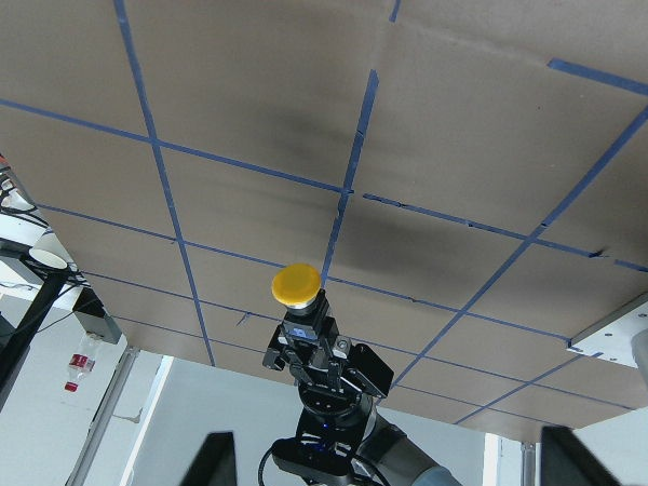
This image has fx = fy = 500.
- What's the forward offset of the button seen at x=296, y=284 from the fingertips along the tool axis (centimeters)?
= 25.8
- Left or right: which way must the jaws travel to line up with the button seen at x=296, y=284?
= left
